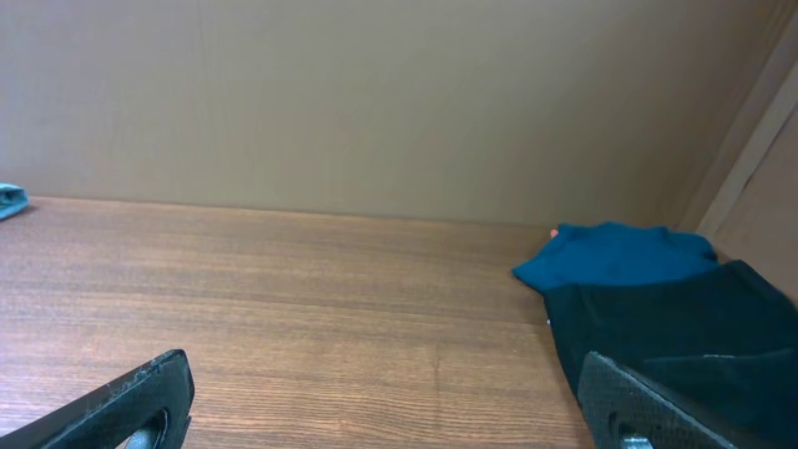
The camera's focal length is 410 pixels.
<question>The dark fabric at pixel (611, 253) on the left side of the tool? (Y/N)</question>
<answer>N</answer>
<question>would 440 millimetres of forward travel leave the gripper short of the dark fabric at pixel (611, 253)
(Y/N)</question>
<answer>N</answer>
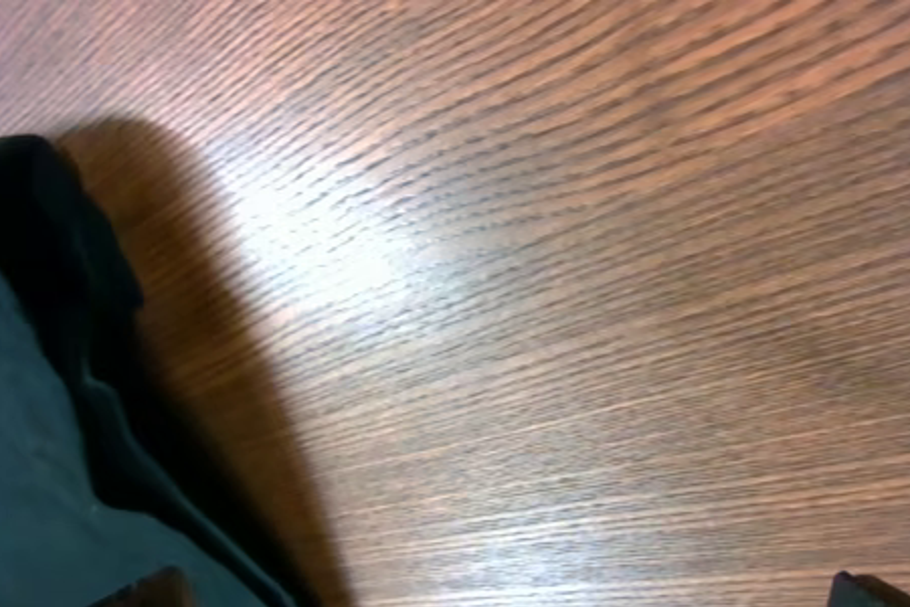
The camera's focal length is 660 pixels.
<question>The dark fabric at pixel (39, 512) on the left side of the tool? (Y/N)</question>
<answer>Y</answer>
<question>would 200 millimetres of forward travel leave the gripper short of the dark fabric
(Y/N)</question>
<answer>N</answer>
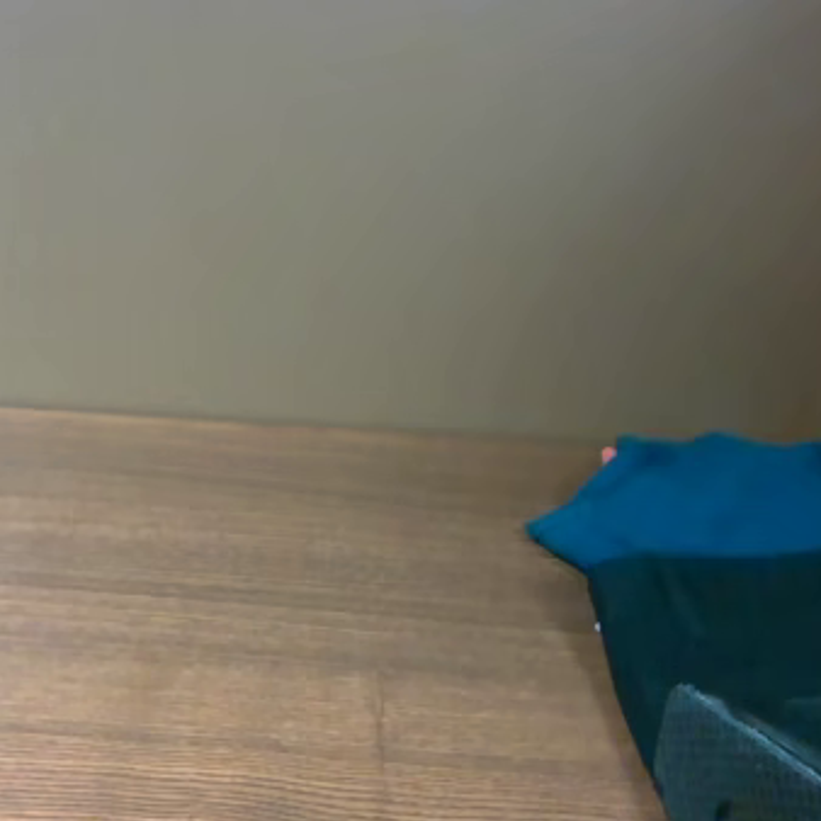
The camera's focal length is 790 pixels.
<question>The dark fabric at pixel (712, 496) on the left side of the tool? (Y/N)</question>
<answer>N</answer>
<question>would 200 millimetres of forward travel leave the gripper short of the dark fabric at pixel (712, 496)
(Y/N)</question>
<answer>Y</answer>
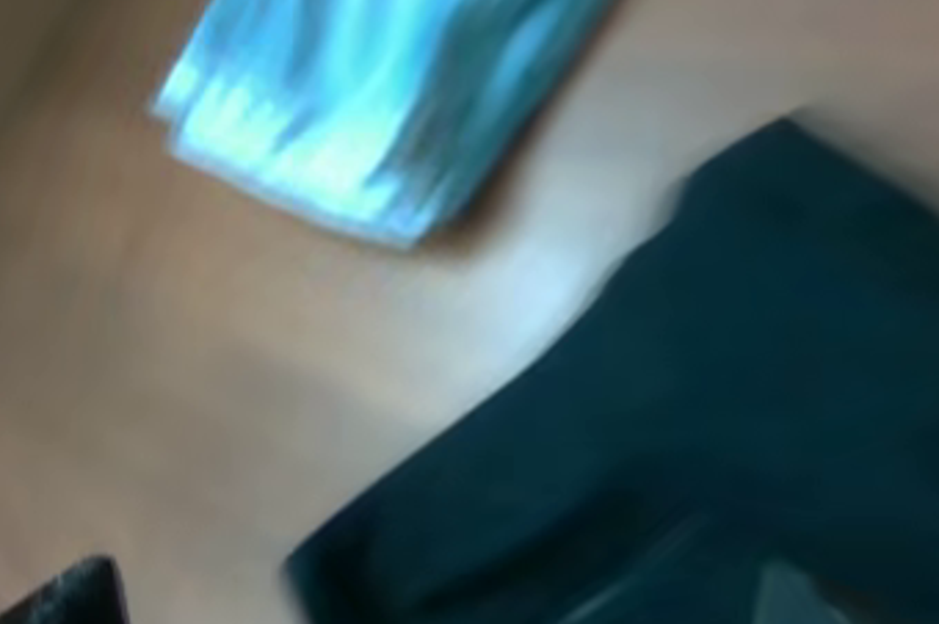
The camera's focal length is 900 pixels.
<question>The black garment at pixel (829, 398) on the left side of the tool? (Y/N)</question>
<answer>N</answer>
<question>would 500 millimetres of forward travel leave the gripper short of the black garment at pixel (829, 398)
(Y/N)</question>
<answer>N</answer>
